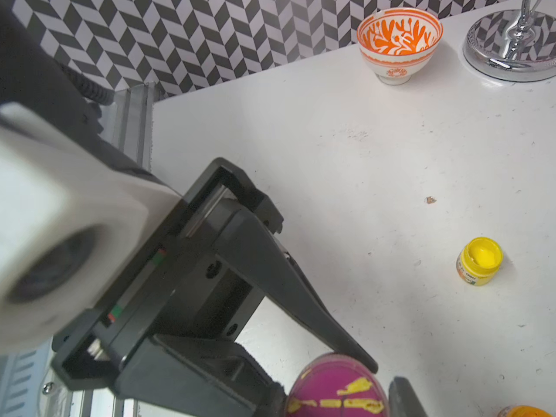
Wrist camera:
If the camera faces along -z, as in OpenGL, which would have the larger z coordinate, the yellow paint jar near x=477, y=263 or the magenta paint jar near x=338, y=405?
The magenta paint jar
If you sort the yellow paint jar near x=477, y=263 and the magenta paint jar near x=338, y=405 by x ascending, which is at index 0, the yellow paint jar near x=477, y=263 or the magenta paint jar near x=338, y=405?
The magenta paint jar
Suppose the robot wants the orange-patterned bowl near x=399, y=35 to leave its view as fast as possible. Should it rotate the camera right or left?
Left
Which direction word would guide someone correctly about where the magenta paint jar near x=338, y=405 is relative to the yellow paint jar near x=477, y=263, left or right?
Left
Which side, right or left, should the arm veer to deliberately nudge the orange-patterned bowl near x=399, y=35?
Right
